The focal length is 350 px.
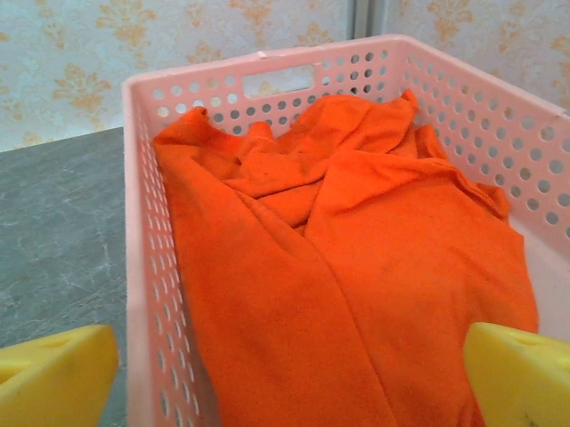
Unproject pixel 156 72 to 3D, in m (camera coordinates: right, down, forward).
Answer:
(-0.101, -0.106, 0.264)

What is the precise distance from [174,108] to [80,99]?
19.2cm

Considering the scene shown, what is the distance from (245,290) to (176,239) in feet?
0.202

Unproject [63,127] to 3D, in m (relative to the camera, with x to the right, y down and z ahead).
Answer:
(-0.259, -0.096, 0.397)

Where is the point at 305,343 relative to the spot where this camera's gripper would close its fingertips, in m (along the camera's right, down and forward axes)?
(0.007, 0.028, 0.073)

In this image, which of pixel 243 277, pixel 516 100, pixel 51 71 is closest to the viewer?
pixel 243 277

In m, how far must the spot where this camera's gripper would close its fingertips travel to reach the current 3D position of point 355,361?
0.081

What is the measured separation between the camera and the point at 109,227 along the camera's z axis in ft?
0.883

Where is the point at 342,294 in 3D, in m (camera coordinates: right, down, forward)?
(0.028, 0.043, 0.178)

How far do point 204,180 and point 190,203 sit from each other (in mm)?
19

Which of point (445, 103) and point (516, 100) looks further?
point (445, 103)

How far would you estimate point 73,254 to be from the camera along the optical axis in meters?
0.250

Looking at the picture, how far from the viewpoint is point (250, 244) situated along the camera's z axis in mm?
195

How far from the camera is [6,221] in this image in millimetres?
281

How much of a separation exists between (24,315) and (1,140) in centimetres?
26.6

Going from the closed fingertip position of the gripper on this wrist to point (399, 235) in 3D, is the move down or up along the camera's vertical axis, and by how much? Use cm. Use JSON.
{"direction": "up", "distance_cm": 2.1}

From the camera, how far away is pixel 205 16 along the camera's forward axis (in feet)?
1.270

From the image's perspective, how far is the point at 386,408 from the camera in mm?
149

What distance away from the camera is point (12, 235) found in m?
0.268

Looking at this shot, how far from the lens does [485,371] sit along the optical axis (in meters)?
0.085

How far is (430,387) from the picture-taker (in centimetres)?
15.7

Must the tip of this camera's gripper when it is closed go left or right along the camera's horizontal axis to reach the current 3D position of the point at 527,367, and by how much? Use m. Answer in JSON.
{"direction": "right", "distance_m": 0.048}

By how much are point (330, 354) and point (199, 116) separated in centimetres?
19.8

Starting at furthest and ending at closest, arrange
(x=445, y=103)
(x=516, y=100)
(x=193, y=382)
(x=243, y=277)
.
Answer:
(x=445, y=103)
(x=516, y=100)
(x=243, y=277)
(x=193, y=382)

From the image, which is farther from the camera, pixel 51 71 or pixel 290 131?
pixel 51 71

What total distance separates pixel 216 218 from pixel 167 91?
0.404ft
